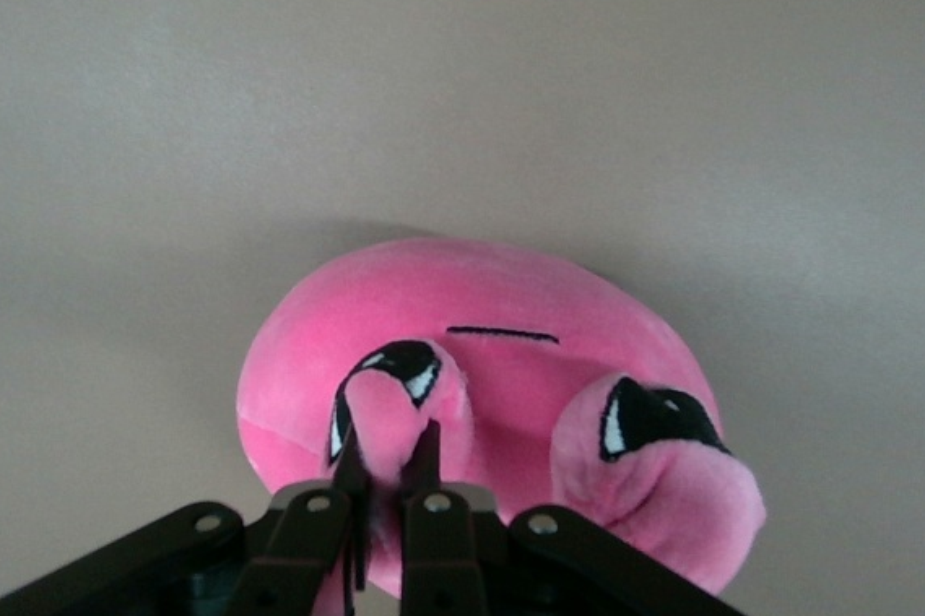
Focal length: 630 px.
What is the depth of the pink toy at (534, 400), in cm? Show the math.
Physical size ≈ 14.7 cm
Endpoints: (257, 337), (722, 444)
Apparent size = √((722 - 257)² + (444 - 337)²) = 477 px
Depth = focal length · physical size / apparent size = 630 · 14.7 / 477 = 19.4 cm
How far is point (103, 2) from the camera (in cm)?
30.3
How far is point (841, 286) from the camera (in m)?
0.329
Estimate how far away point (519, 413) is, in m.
0.182
